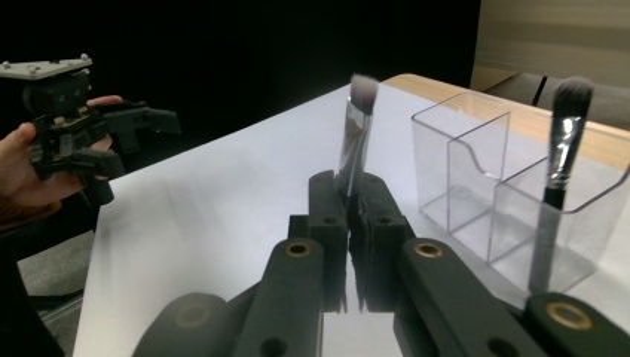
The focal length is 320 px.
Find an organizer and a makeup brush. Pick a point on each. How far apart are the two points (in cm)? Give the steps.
Organizer: pixel (480, 140), depth ≈ 24.1 cm
Makeup brush: pixel (574, 92), depth ≈ 19.5 cm
Gap across the image ≈ 4.1 cm
Depth gap = 24.1 - 19.5 = 4.6 cm
Total distance = √(gap across the image² + depth gap²) = √(4.1² + 4.6²) = 6.2 cm
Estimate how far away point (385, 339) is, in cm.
22.2
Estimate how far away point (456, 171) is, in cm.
23.2
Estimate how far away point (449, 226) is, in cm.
27.4
